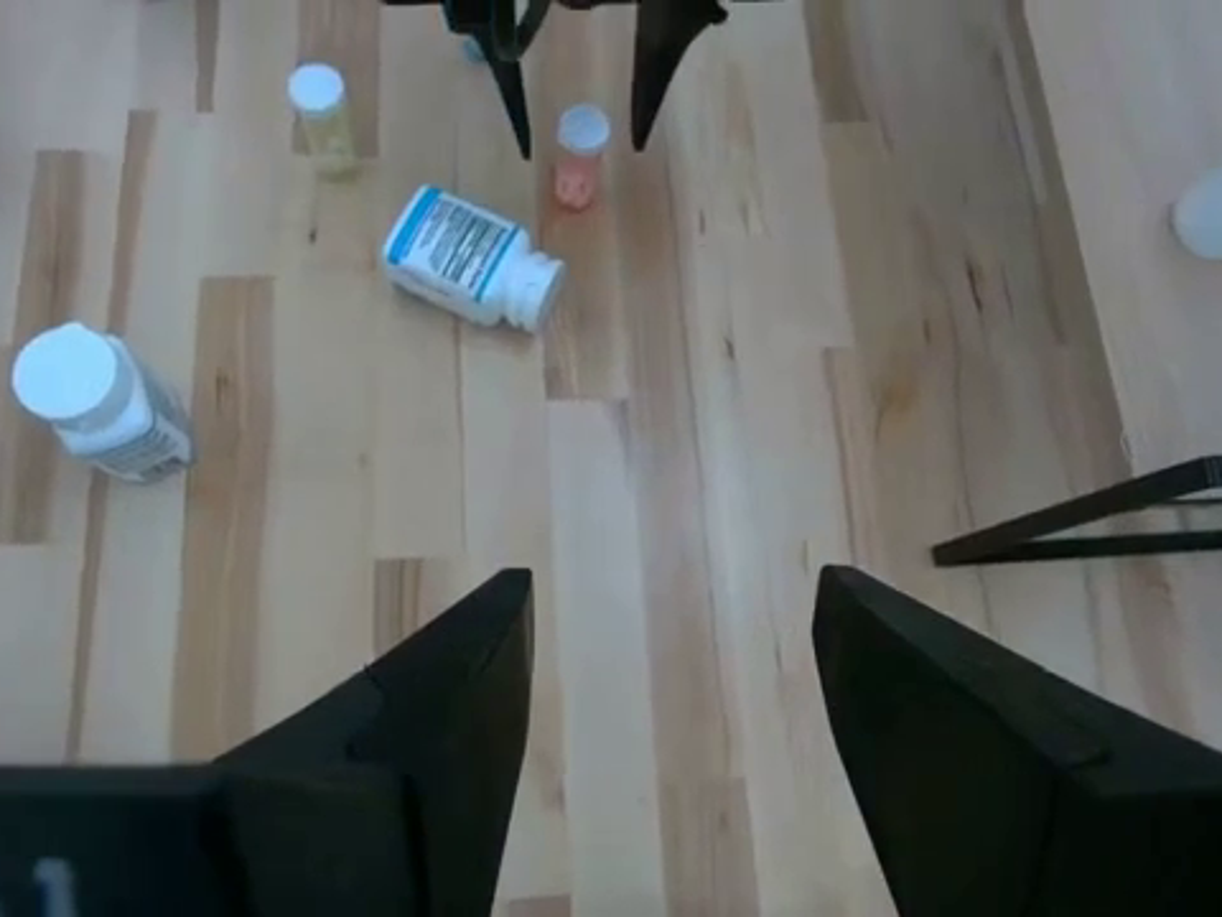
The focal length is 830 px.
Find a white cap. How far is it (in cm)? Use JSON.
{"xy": [581, 126], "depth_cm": 41.2}
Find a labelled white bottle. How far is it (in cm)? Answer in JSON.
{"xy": [113, 411], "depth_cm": 33.6}
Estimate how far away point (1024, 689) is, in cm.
7.1
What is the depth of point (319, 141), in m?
0.42
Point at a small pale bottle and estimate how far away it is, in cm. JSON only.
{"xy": [316, 87], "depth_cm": 39.8}
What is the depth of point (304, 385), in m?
0.42
